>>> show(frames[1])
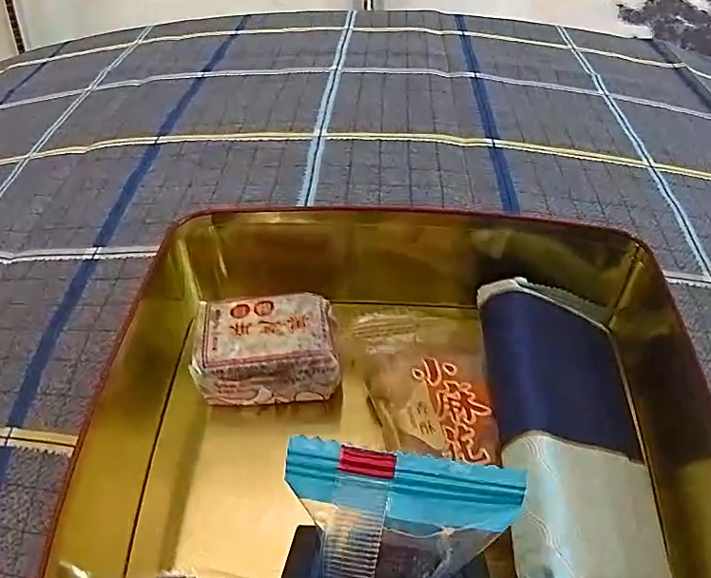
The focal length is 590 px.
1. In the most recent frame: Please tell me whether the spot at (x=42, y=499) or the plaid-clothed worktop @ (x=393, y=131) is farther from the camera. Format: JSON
{"result": "plaid-clothed worktop @ (x=393, y=131)"}
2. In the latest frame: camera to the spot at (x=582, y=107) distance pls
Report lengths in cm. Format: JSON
{"result_cm": 39}
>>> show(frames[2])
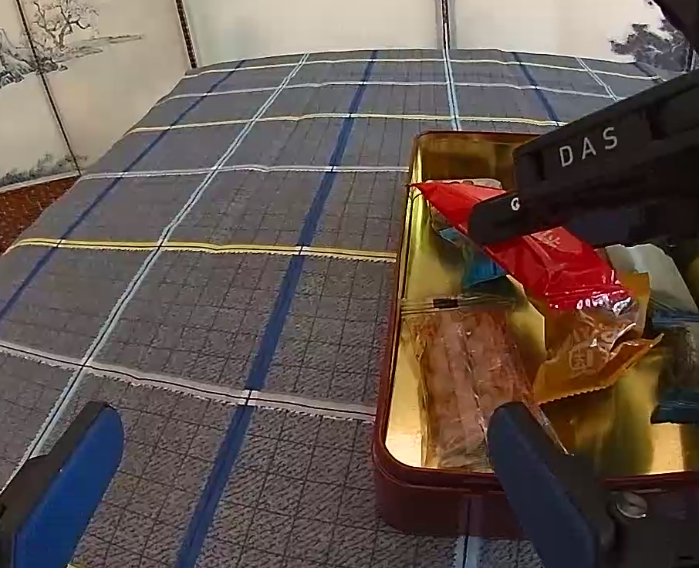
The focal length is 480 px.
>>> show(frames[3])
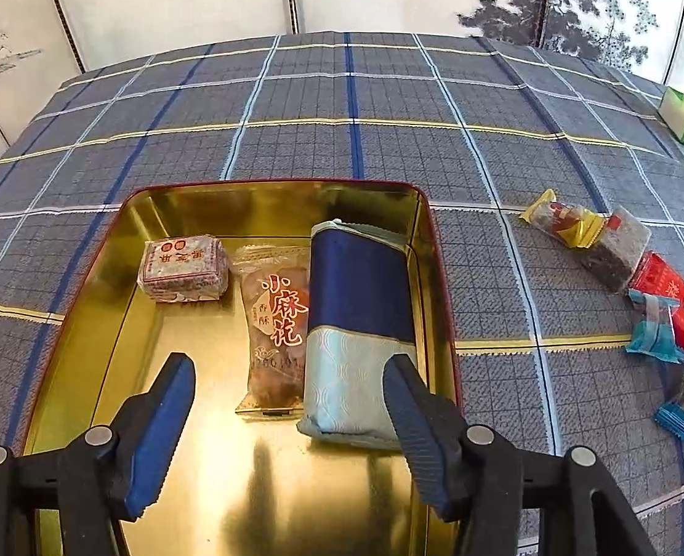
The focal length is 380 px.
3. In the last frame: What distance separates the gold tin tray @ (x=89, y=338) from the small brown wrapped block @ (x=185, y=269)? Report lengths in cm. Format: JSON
{"result_cm": 7}
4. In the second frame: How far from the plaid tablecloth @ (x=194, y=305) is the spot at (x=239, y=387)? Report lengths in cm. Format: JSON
{"result_cm": 7}
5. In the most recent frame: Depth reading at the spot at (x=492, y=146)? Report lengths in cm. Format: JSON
{"result_cm": 31}
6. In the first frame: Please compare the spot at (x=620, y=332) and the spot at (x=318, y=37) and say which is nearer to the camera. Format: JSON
{"result": "spot at (x=620, y=332)"}
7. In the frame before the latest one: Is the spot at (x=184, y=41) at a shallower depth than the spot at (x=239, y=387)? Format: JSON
{"result": false}
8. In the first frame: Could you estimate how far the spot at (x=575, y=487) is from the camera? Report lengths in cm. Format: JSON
{"result_cm": 15}
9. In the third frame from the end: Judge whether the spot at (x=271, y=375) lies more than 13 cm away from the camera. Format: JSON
{"result": true}
